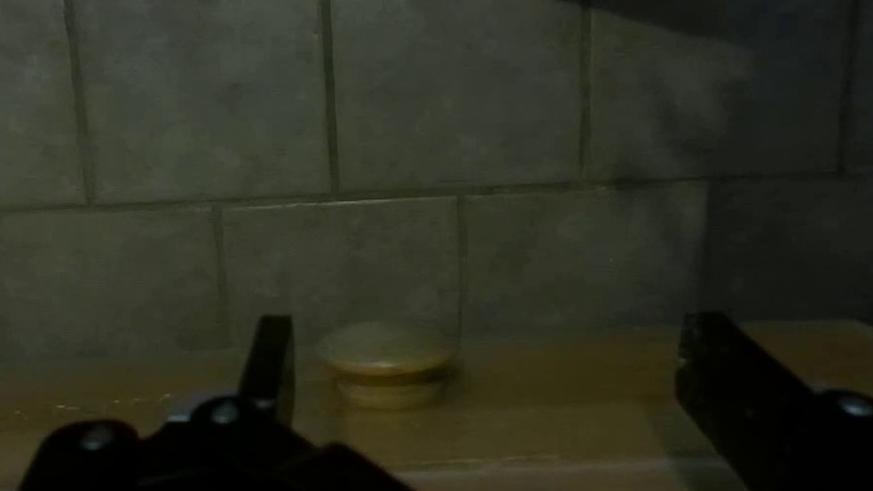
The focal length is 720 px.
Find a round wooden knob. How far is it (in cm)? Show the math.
Location: (387, 359)
Edges: (325, 360), (449, 371)
Size in the image = √((449 - 325)² + (371 - 360)²) = 124 px
Actual size ≈ 3.8 cm
Depth = focal length · actual size / size in the image = 720 · 3.8 / 124 = 22.1 cm
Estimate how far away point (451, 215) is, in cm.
89.5
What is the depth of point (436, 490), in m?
0.175
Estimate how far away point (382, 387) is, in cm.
21.2
